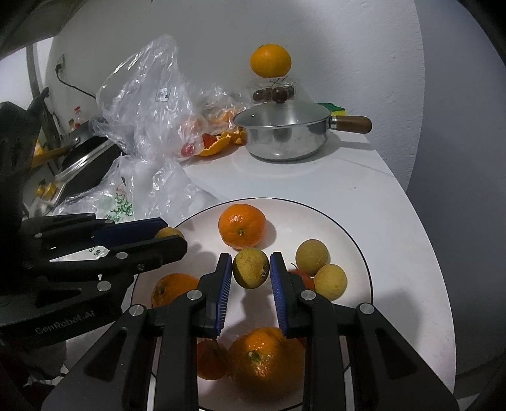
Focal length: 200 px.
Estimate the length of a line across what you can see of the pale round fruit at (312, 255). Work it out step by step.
Actual span ~ 2.6 cm
Edge pixels: (298, 268), (325, 244)
Span in the image = sqrt((325 - 298)**2 + (268 - 244)**2) = 36 px
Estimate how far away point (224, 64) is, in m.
0.462
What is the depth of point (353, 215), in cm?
19.0
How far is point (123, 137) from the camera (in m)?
0.394
